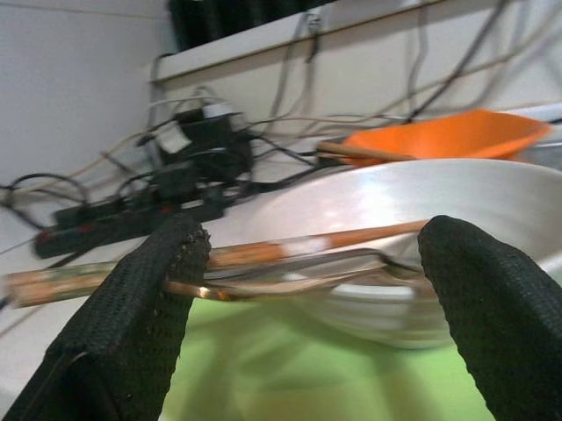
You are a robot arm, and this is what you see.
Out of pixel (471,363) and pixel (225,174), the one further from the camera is pixel (225,174).
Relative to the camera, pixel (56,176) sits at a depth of fifty-five centimetres.
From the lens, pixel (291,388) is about sixteen centimetres away.
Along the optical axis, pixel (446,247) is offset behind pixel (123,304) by two centimetres.
